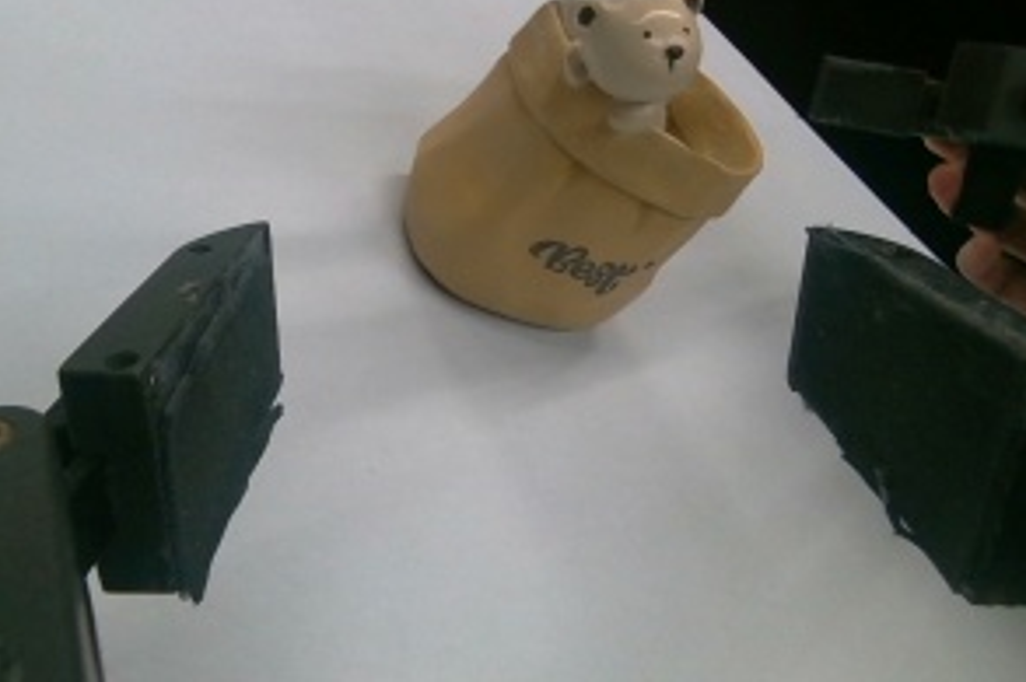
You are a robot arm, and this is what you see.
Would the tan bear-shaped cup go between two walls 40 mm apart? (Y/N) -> N.
